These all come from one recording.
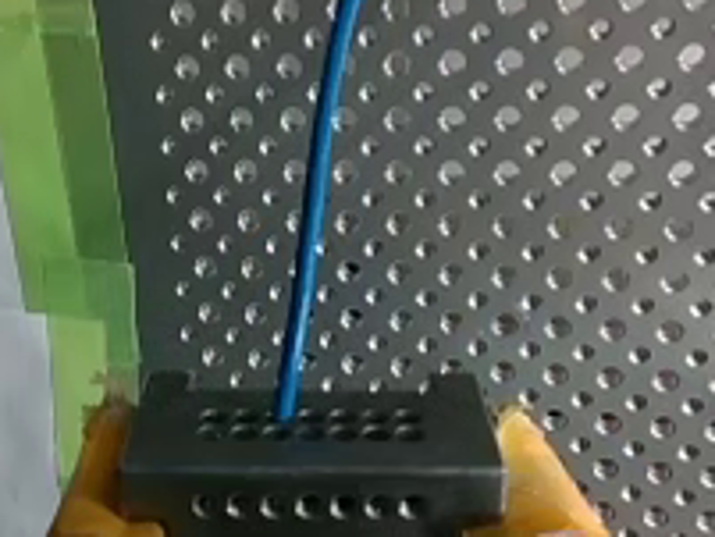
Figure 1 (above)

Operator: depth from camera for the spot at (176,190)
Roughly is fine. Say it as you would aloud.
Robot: four hundred twenty-three millimetres
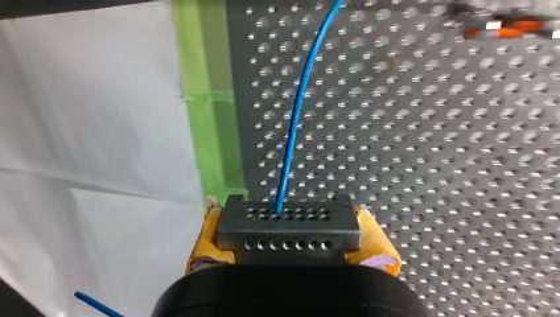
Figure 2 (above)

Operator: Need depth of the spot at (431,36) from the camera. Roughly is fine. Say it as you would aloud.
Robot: three hundred eleven millimetres
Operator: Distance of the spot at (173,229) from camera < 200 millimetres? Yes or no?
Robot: no
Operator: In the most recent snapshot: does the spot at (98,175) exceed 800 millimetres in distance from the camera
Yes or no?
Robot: no
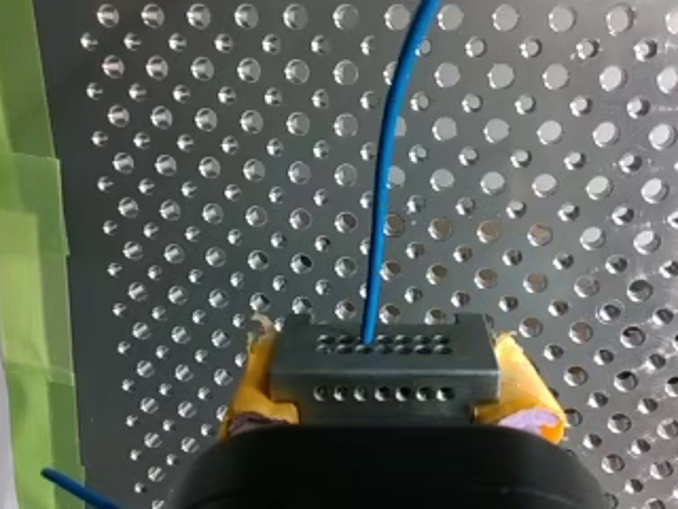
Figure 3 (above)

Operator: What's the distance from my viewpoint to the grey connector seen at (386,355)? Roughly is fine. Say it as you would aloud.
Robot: one hundred twenty-seven millimetres
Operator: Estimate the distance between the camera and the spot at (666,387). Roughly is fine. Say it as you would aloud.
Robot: two hundred fifty-eight millimetres
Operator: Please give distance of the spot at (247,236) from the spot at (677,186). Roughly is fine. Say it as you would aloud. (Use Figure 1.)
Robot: one hundred sixty-one millimetres
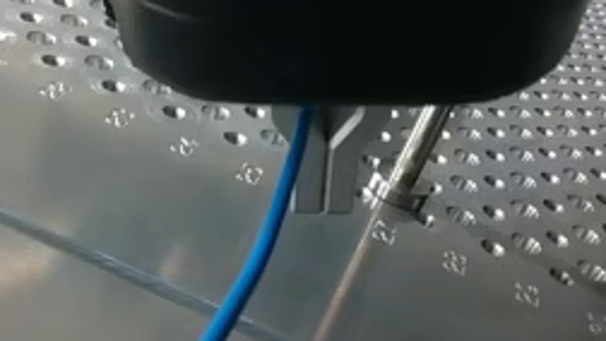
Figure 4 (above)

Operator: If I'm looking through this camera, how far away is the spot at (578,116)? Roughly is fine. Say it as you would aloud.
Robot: three hundred twenty-one millimetres
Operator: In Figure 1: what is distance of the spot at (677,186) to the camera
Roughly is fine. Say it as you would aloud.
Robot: three hundred eighty-eight millimetres
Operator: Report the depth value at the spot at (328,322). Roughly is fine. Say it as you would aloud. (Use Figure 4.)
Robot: one hundred sixty-one millimetres
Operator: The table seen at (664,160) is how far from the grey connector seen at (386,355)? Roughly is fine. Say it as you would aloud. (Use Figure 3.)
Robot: one hundred sixty-four millimetres
